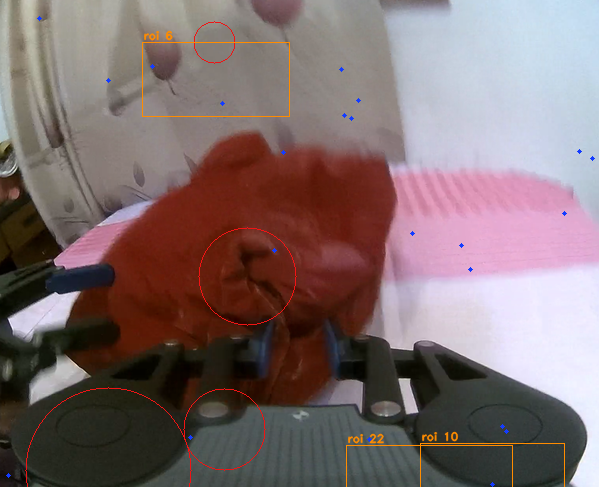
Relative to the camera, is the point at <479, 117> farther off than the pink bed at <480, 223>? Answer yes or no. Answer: Yes.
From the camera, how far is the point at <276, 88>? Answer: 49.7 cm.
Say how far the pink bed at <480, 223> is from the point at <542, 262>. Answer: 10.8 cm.
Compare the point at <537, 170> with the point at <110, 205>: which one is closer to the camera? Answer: The point at <537, 170>.
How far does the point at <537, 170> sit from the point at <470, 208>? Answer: 23.9 cm.
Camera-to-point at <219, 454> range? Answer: 4.2 cm.
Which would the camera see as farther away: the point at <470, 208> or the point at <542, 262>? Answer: The point at <470, 208>.
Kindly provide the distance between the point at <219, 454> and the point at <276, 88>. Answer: 56.1 cm.
